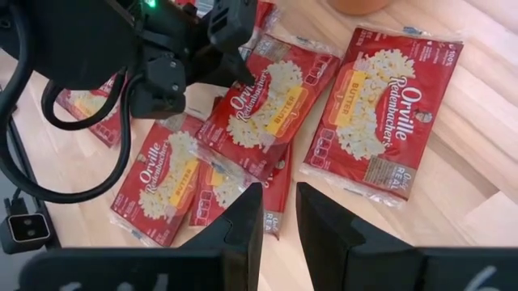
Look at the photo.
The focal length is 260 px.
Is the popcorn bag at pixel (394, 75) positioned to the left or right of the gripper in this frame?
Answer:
right
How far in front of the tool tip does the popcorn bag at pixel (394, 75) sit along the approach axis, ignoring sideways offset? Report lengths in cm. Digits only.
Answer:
17.6
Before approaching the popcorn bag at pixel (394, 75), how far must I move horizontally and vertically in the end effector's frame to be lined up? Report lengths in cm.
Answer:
right: 12.7, up: 3.2
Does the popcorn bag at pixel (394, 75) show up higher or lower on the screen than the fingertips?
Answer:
higher
